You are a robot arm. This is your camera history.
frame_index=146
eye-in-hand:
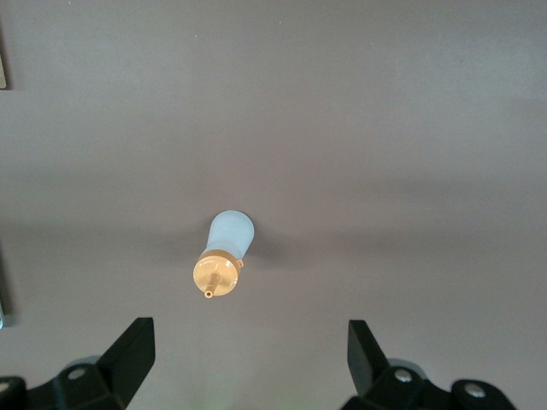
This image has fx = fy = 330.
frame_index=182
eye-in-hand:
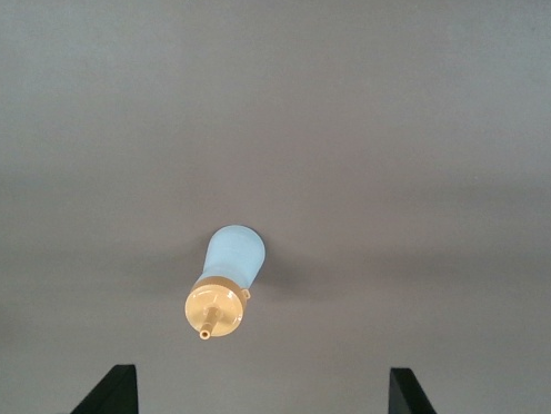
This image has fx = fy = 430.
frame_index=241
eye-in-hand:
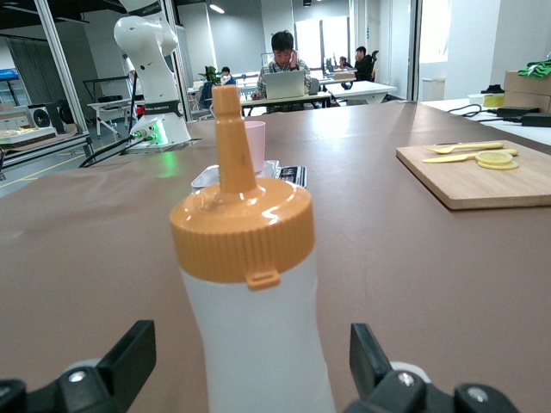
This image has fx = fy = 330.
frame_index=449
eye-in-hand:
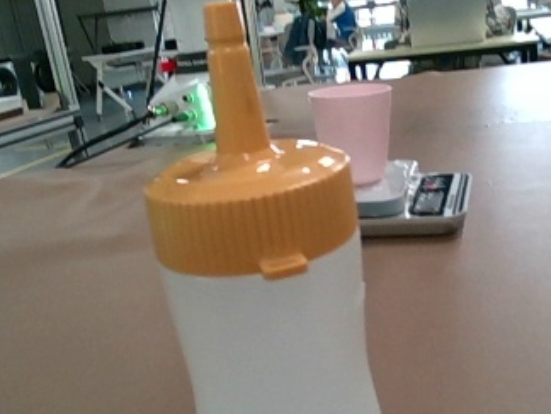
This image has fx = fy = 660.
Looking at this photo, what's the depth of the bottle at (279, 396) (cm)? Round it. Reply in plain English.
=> About 15 cm from the camera.
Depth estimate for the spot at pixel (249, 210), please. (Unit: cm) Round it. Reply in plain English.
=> Depth: 13 cm.
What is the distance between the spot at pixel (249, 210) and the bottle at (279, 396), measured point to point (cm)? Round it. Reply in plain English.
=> Just about 5 cm.
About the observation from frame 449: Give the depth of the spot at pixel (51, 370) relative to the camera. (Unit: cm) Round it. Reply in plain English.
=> Roughly 43 cm.
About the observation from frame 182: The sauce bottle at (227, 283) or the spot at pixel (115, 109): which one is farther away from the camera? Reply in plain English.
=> The farther one is the spot at pixel (115, 109).
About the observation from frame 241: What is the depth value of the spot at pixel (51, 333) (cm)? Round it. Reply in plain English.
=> It's 30 cm away.
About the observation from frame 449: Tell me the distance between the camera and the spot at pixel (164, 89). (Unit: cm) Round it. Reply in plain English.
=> Somewhere near 121 cm.
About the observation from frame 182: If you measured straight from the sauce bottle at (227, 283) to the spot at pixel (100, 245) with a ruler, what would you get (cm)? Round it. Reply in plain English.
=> roughly 23 cm
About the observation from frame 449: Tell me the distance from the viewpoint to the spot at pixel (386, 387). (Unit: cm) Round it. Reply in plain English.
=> Close to 34 cm.
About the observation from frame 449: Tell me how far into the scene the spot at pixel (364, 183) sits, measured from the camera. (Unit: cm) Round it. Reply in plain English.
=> It's 60 cm away.
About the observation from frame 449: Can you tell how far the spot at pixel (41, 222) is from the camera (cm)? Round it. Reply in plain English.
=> I'd say 79 cm.
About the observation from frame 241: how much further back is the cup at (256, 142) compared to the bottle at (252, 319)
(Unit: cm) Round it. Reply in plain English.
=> It's 46 cm farther away.
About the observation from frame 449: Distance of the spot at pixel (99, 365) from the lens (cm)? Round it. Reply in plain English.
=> Maybe 42 cm.
